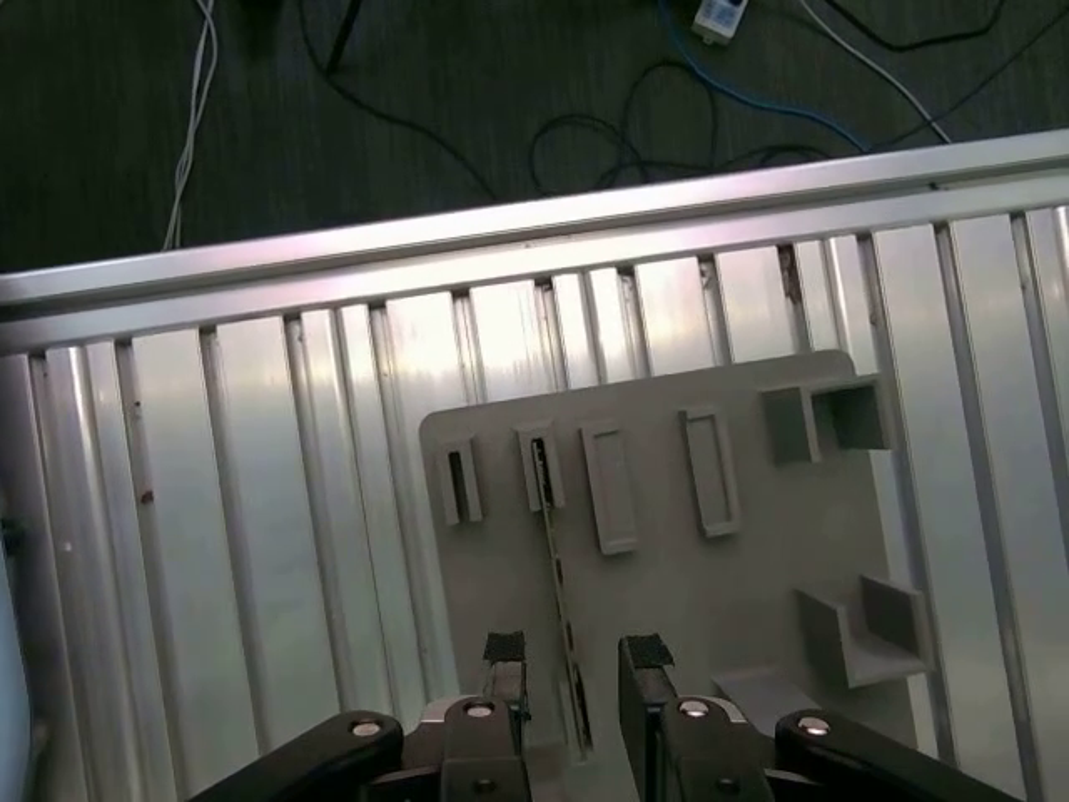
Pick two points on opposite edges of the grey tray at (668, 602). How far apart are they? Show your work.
True size ≈ 20.5 cm
Edge pixels: (449, 619), (882, 547)
Size in the image = √((882 − 449)² + (619 − 547)²) = 439 px
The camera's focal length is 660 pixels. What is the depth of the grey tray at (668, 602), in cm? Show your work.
Depth = focal length × true size ÷ size in the image = 660 × 20.5 ÷ 439 = 30.8 cm
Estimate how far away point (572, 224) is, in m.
0.317
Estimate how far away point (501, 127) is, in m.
1.153
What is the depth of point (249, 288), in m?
0.311
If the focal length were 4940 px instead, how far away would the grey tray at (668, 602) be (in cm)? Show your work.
Depth = focal length × true size ÷ size in the image = 4940 × 20.5 ÷ 439 = 230.7 cm
